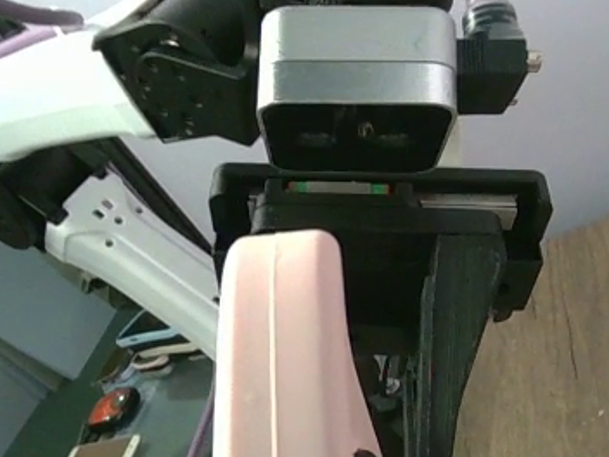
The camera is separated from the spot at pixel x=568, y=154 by 69.7 cm.
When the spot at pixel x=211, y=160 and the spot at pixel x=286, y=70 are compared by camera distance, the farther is the spot at pixel x=211, y=160.
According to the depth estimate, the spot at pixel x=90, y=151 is 48.6 cm from the camera.
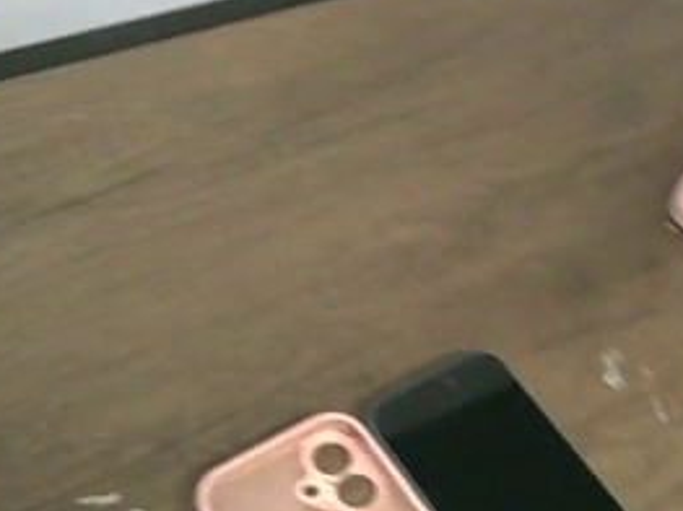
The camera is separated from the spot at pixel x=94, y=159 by 51.2 cm.
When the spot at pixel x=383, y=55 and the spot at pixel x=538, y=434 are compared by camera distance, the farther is the spot at pixel x=383, y=55.
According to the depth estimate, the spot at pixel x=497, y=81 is 58.9 cm from the camera.
